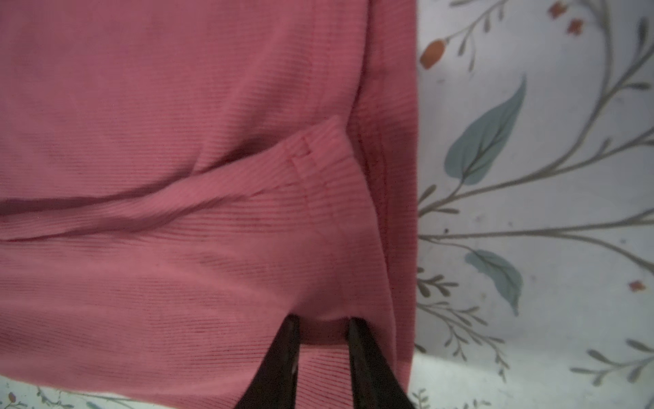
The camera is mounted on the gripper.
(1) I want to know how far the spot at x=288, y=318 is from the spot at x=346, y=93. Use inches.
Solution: 3.2
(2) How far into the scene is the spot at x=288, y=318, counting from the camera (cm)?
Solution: 8.9
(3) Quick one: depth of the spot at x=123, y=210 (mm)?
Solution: 94
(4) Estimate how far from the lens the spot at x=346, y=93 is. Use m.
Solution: 0.075
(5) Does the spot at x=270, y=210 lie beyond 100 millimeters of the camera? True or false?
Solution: False
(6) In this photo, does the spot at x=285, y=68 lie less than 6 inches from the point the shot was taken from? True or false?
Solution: True
